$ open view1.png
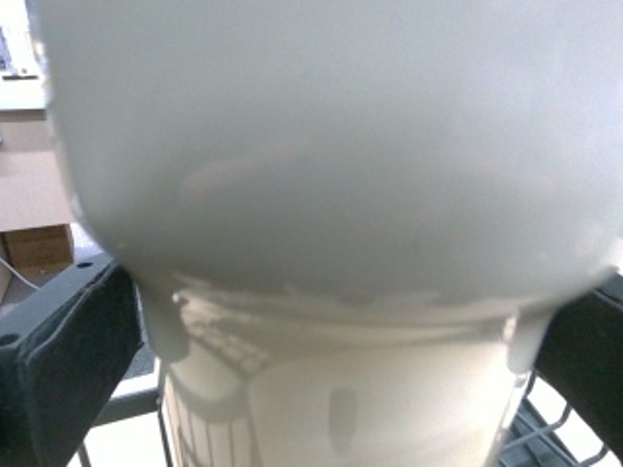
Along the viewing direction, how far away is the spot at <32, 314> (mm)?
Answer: 65 mm
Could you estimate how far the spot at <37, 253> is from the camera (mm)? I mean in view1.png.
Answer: 1607 mm
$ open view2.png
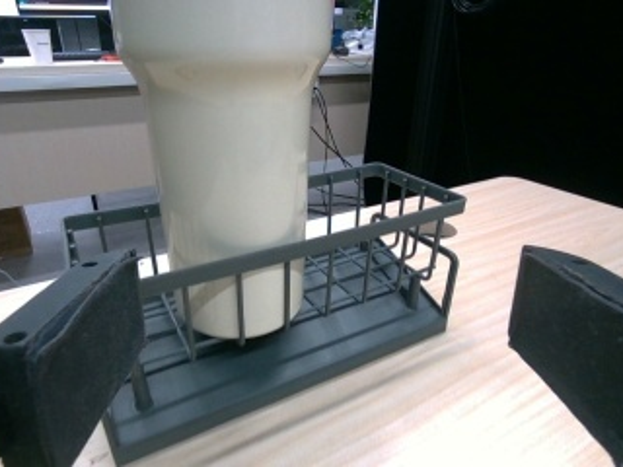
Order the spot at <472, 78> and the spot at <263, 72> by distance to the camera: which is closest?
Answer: the spot at <263, 72>
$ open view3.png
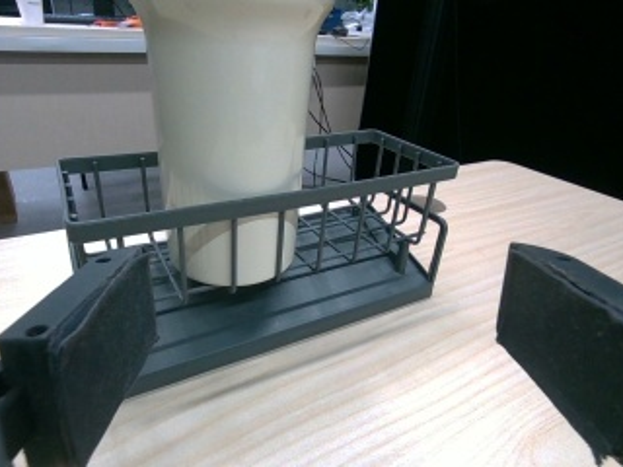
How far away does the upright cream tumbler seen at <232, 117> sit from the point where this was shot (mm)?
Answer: 189 mm
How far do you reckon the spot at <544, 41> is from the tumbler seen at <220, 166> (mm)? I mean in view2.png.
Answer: 1298 mm
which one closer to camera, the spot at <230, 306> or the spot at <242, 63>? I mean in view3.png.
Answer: the spot at <242, 63>
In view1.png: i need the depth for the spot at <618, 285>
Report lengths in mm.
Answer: 76 mm
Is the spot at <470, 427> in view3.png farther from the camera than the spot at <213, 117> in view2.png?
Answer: yes
